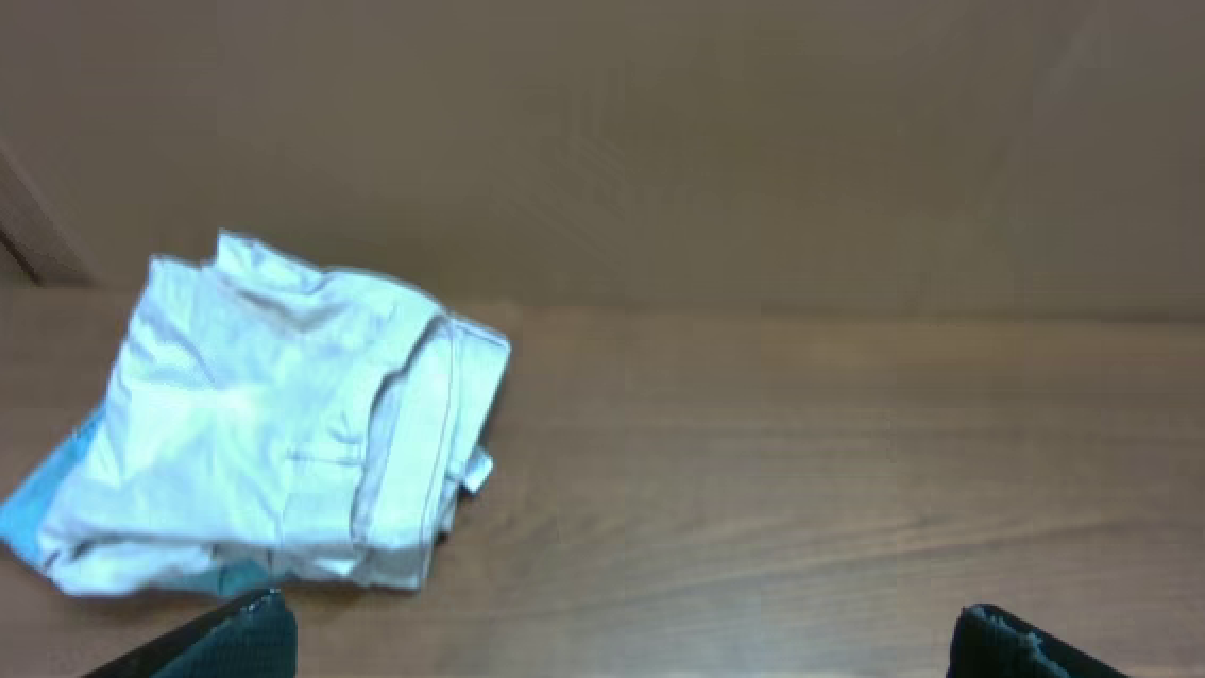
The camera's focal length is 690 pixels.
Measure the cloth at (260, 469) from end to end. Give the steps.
Actual size ≈ 26.0 cm
Edges: (193, 586), (373, 275)
Size in pixels = √((373 − 193)² + (586 − 275)²) = 359 px
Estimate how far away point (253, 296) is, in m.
0.501
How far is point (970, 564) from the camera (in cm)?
51.6
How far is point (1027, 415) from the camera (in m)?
0.631
